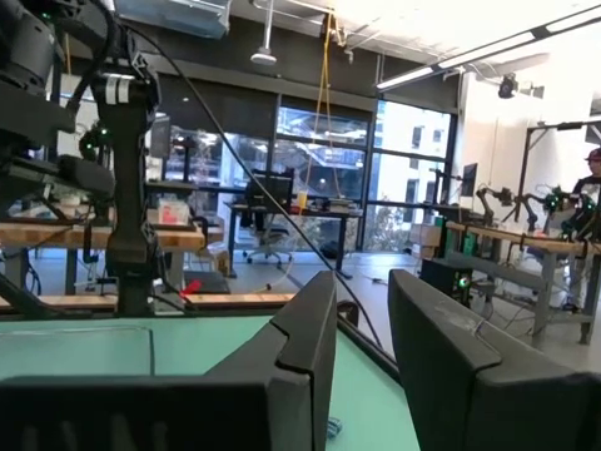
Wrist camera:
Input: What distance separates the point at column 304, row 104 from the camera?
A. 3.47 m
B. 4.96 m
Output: B. 4.96 m
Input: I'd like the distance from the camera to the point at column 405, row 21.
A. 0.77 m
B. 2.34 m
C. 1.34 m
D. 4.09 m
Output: D. 4.09 m
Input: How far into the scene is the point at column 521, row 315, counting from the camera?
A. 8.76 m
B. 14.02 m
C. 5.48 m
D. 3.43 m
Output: D. 3.43 m
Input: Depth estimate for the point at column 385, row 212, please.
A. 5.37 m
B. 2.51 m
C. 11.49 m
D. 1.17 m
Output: A. 5.37 m
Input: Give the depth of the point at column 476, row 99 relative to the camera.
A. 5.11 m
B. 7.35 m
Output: A. 5.11 m
